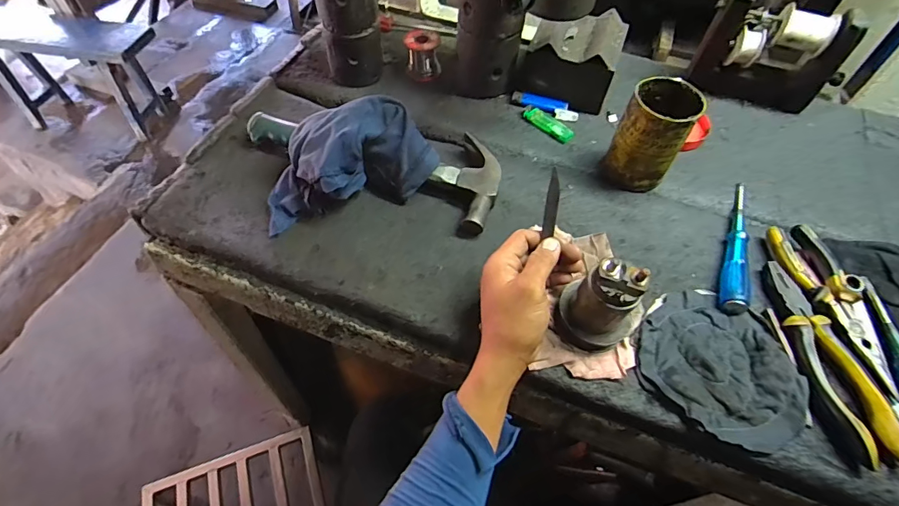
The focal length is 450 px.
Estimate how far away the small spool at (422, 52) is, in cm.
68.3
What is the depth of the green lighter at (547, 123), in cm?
61.2
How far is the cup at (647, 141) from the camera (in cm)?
52.8
